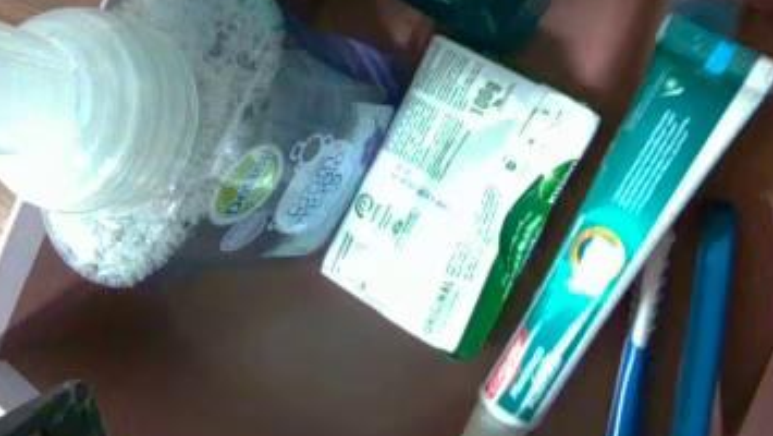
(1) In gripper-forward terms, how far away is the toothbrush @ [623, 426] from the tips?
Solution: Roughly 3.5 inches ahead of the tips.
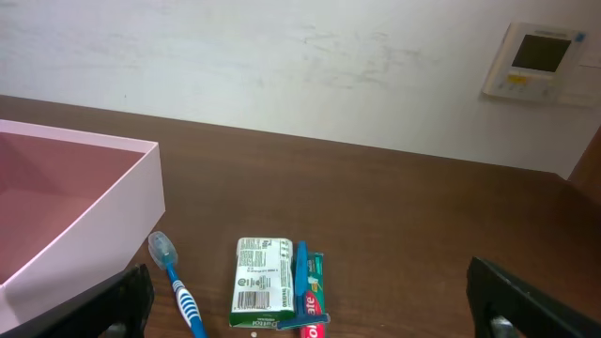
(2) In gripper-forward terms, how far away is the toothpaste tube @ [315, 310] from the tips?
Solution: Roughly 4.2 inches ahead of the tips.
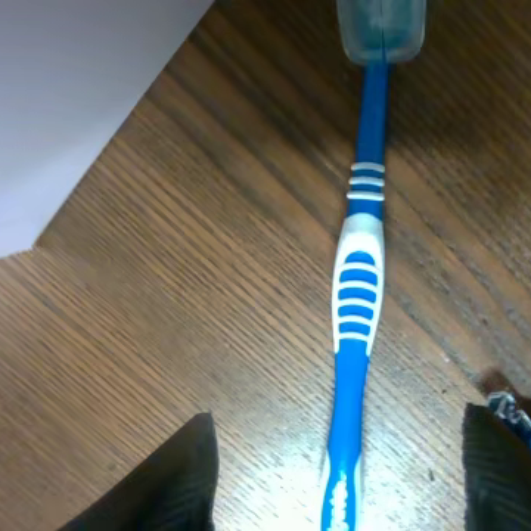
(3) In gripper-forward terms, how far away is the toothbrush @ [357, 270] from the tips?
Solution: Roughly 1.5 inches ahead of the tips.
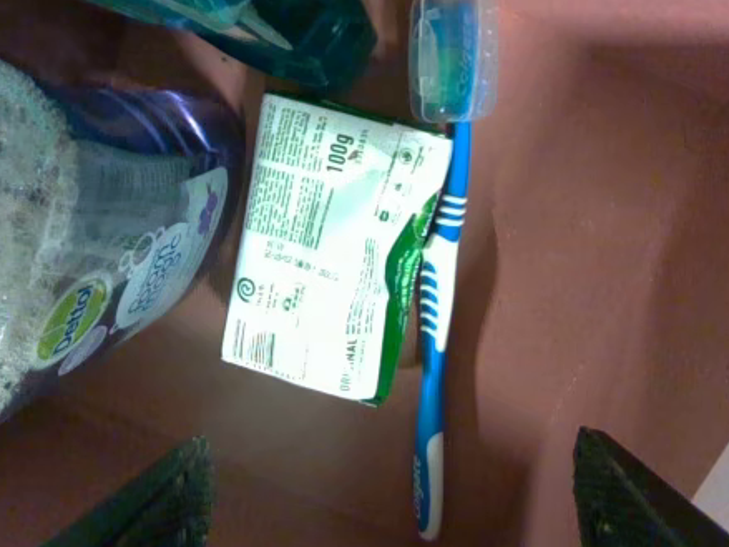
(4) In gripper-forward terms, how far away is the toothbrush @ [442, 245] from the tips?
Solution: Roughly 3.3 inches ahead of the tips.
